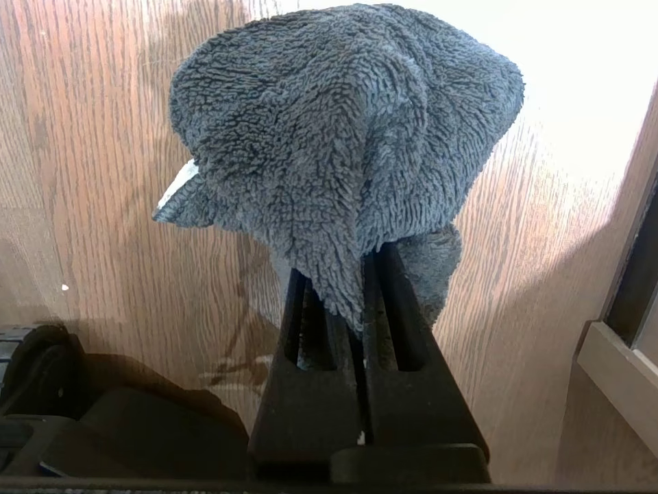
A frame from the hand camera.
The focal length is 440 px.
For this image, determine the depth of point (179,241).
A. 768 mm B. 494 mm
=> B.
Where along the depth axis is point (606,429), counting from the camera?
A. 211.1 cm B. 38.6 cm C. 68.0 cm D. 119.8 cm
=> C.
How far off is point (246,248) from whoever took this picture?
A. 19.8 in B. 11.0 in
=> A.
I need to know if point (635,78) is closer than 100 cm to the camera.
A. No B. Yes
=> B.
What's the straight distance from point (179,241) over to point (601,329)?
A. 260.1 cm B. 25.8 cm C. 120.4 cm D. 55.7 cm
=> D.
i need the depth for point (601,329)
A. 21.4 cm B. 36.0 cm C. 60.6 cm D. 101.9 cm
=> C.
